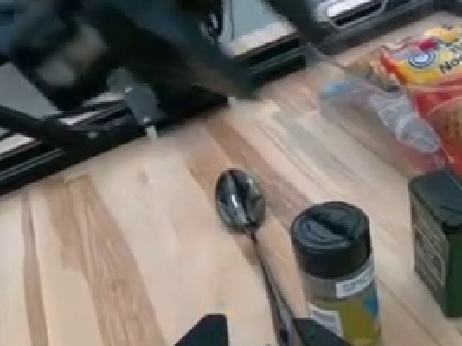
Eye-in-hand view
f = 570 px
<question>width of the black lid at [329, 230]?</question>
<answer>roughly 0.041 m</answer>
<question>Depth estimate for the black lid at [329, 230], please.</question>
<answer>roughly 0.312 m</answer>
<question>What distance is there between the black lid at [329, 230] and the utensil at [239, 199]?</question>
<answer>roughly 0.198 m</answer>
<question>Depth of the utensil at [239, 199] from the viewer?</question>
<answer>roughly 0.503 m</answer>
